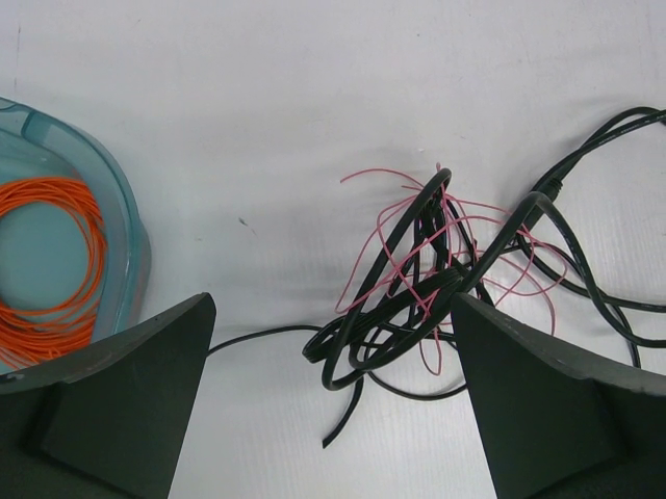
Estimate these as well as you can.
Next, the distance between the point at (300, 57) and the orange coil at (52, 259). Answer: 22.8 cm
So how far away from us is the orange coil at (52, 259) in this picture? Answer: 28.8 cm
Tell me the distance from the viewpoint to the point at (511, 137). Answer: 28.4 cm
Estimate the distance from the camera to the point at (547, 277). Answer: 28.0 cm
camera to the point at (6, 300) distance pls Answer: 28.8 cm
